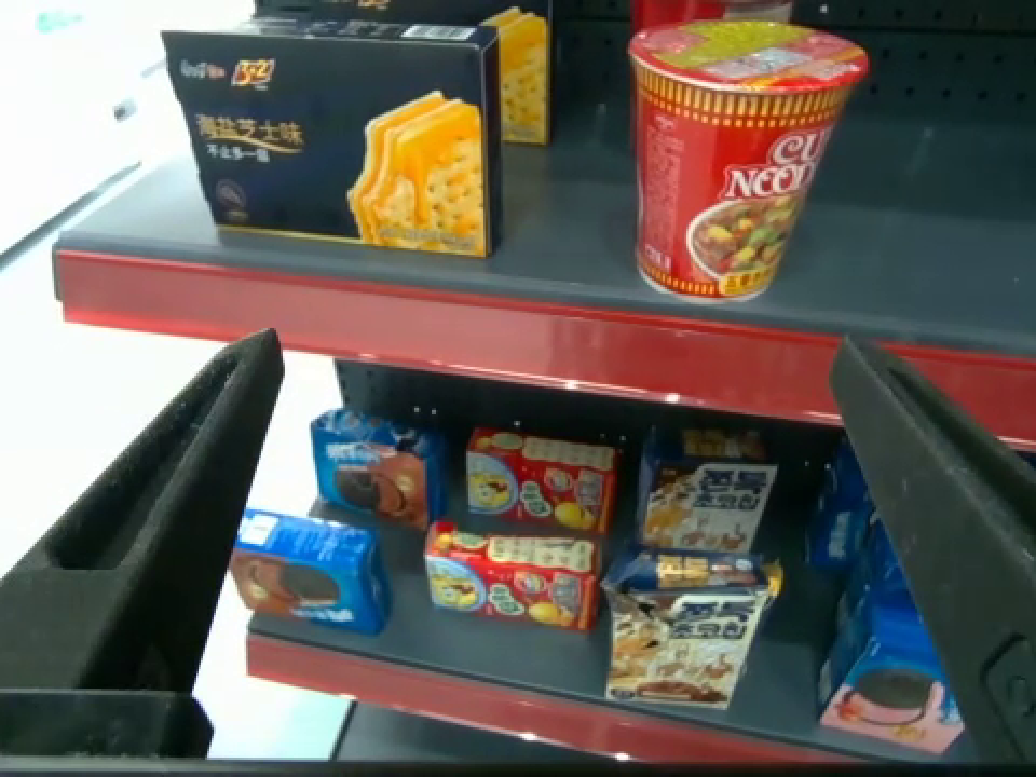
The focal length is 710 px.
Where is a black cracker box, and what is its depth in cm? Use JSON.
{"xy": [339, 108], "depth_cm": 30.2}
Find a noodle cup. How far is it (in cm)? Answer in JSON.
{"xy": [743, 83], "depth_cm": 24.3}
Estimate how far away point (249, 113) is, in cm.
30.8
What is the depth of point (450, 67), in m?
0.29
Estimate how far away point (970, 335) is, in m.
0.27
